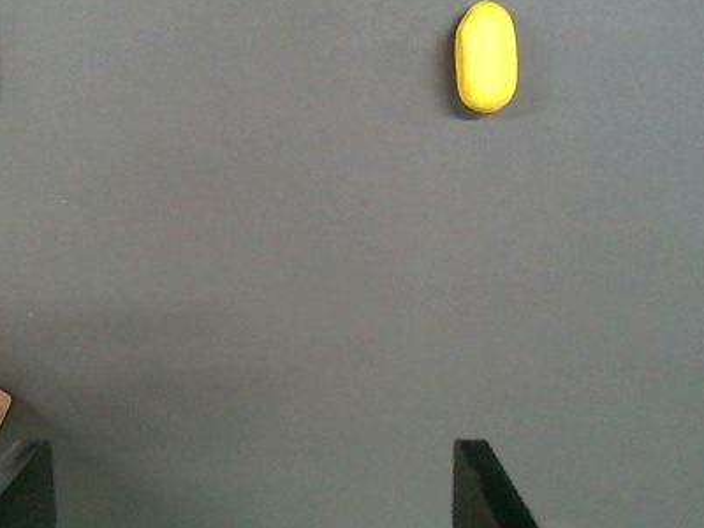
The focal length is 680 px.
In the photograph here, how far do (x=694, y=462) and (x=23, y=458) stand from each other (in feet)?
2.261

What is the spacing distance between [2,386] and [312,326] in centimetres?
29.6

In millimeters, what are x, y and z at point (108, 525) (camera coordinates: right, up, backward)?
(-239, -256, -658)

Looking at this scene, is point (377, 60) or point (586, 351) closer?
point (377, 60)

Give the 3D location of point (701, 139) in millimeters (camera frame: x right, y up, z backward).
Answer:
(296, 107, -598)

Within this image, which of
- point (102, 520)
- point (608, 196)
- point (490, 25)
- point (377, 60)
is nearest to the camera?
point (490, 25)

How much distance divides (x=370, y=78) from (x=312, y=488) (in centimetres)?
38.6

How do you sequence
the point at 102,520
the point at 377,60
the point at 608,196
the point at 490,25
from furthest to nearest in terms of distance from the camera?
1. the point at 102,520
2. the point at 608,196
3. the point at 377,60
4. the point at 490,25

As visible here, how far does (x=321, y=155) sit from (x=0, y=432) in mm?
401

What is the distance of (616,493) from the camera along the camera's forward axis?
683 millimetres

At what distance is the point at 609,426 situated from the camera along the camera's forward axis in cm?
66.3

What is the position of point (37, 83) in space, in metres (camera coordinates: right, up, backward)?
(-0.267, 0.153, -0.545)

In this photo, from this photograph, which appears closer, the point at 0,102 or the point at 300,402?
the point at 0,102

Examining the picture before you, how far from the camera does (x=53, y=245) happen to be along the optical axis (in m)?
0.582

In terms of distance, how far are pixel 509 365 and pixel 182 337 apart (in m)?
0.299

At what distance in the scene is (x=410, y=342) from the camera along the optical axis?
0.628 m

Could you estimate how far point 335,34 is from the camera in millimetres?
553

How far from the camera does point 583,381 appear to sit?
0.650 m

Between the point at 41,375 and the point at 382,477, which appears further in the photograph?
the point at 382,477

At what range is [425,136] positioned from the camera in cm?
58.0

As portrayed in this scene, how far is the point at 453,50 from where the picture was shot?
56.2 centimetres

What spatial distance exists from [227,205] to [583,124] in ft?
1.020

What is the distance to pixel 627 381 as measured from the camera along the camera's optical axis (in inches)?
25.69
